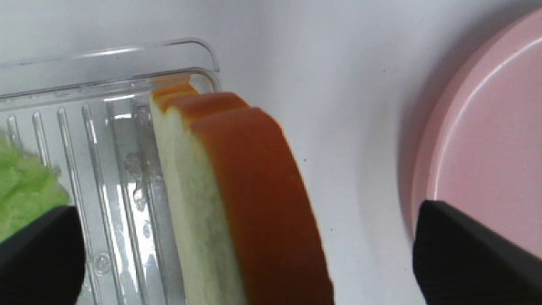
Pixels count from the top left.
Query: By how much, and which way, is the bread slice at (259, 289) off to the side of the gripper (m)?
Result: 0.002 metres right
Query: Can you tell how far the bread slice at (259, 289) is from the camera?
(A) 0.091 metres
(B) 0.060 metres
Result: (A) 0.091 metres
